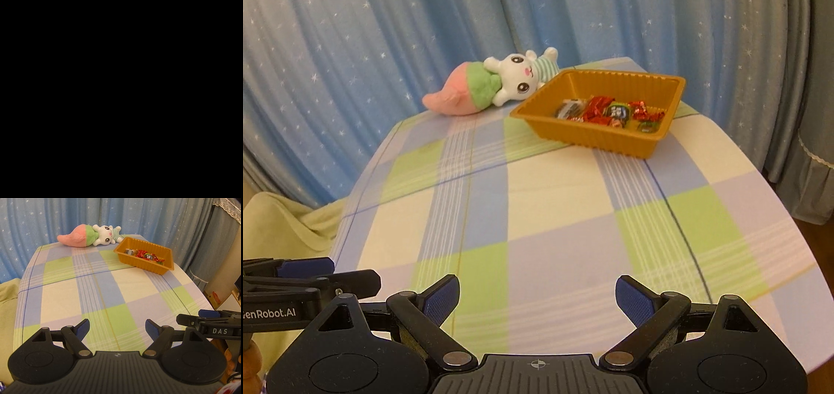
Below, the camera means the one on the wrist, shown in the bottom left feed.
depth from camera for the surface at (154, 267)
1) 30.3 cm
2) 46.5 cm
2

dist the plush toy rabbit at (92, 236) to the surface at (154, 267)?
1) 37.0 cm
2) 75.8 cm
1

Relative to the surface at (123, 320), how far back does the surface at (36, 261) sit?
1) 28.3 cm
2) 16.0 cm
2

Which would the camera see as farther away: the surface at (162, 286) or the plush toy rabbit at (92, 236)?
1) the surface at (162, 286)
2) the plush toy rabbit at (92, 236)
2

